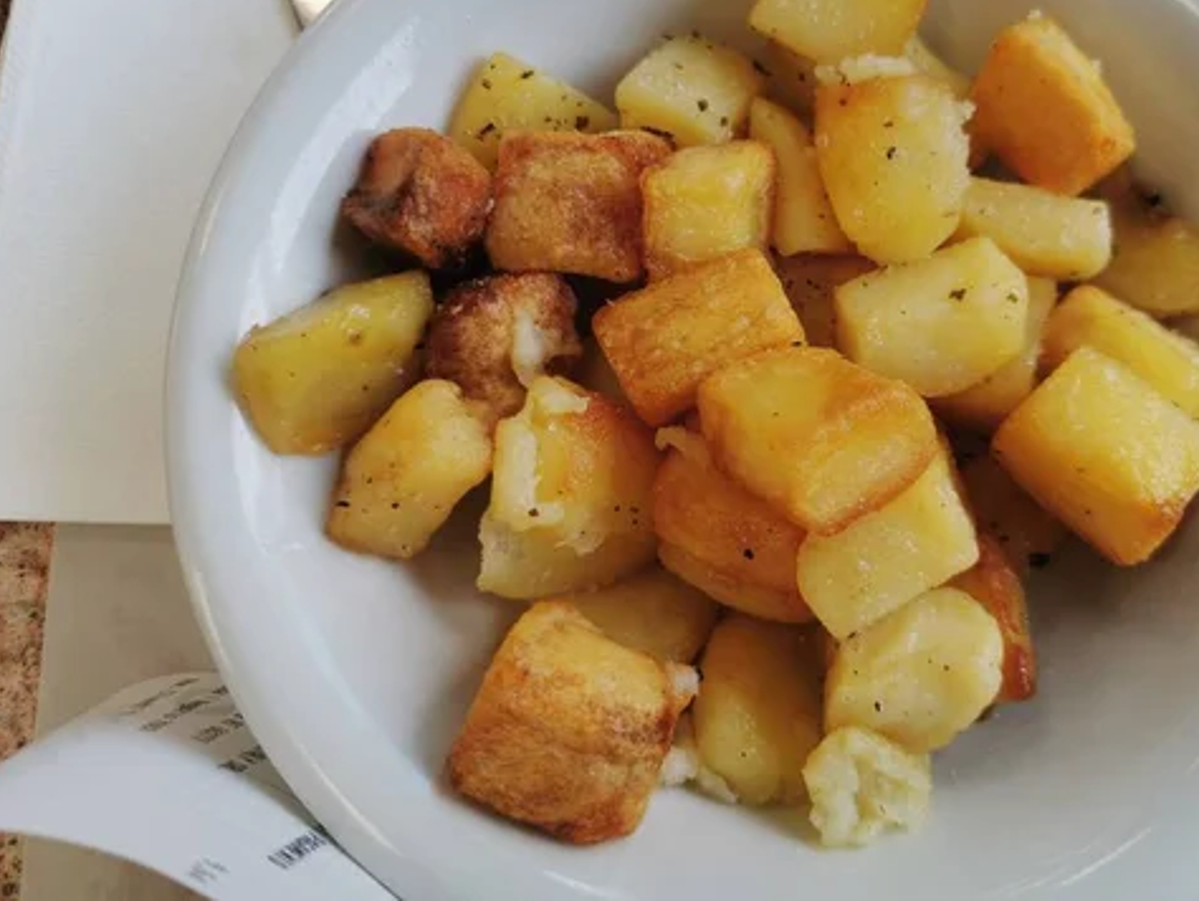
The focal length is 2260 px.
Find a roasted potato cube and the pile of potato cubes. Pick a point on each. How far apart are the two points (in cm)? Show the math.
Roasted potato cube: pixel (570, 727), depth ≈ 30.6 cm
Pile of potato cubes: pixel (765, 391), depth ≈ 31.1 cm
Offset across the image ≈ 5.3 cm
Depth offset = 31.1 − 30.6 = 0.5 cm
Total distance = √(offset across the image² + depth offset²) = √(5.3² + 0.5²) = 5.3 cm
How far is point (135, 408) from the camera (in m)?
0.377
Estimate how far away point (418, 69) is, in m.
0.343
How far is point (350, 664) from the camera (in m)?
0.320
